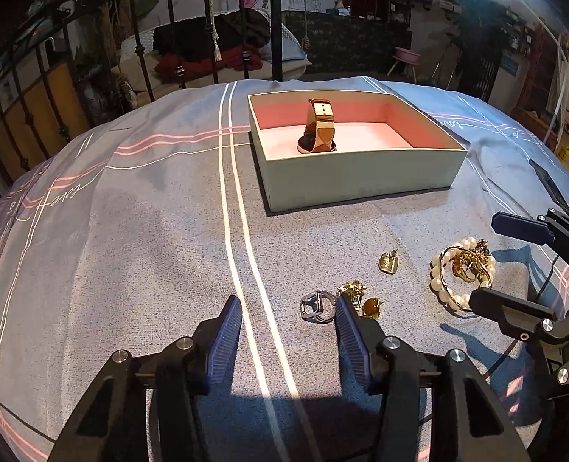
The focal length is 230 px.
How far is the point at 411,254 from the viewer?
0.484ft

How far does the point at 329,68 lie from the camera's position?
2019 millimetres

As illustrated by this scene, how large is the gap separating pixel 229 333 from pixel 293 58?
4.882 ft

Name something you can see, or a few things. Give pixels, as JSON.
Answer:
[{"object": "silver ring", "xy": [317, 306]}]

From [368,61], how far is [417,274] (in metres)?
2.947

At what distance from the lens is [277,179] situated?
6.13 inches

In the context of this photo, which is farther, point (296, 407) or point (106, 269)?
point (106, 269)

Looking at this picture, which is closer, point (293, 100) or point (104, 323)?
point (104, 323)

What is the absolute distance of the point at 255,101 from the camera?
9.40 inches

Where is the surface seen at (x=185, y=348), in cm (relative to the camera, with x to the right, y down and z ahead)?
(-3.5, 4.1, 6.9)

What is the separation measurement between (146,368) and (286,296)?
0.087m

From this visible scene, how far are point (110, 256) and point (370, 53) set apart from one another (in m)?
3.026

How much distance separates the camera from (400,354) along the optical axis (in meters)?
0.064

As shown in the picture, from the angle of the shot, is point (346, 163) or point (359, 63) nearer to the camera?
point (346, 163)

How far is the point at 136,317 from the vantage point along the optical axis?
117 millimetres

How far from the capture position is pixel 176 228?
0.162 metres

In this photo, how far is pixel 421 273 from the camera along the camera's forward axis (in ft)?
0.451

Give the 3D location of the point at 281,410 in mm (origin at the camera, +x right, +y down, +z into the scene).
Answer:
(-2, 85, 86)
